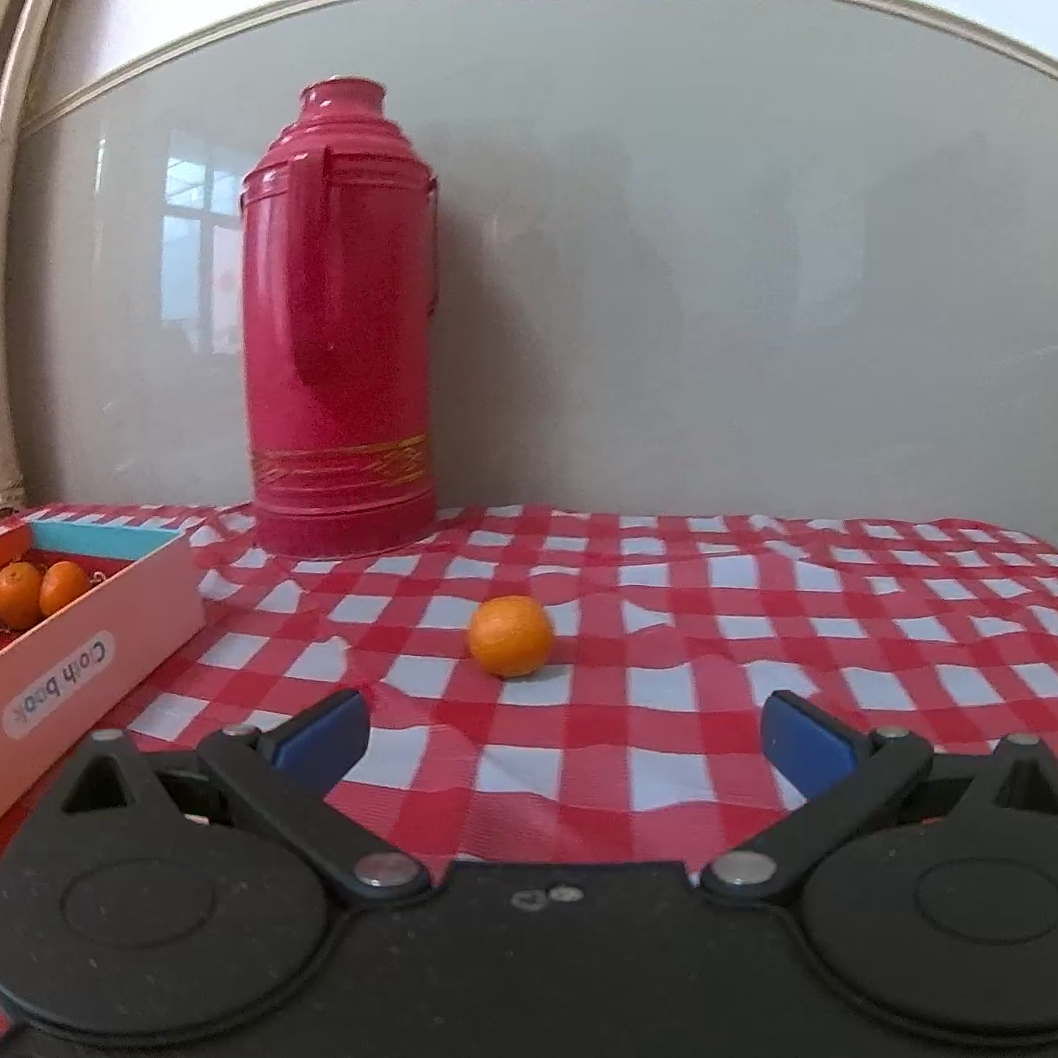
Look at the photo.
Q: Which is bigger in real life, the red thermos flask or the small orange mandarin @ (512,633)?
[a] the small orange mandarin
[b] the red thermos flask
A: [b] the red thermos flask
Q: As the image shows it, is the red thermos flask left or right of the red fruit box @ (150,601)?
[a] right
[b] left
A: [a] right
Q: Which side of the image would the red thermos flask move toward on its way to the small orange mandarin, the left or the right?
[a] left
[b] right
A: [b] right
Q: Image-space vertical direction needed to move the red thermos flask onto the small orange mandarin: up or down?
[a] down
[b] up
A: [a] down
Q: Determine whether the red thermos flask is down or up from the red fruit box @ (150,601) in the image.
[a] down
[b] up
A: [b] up
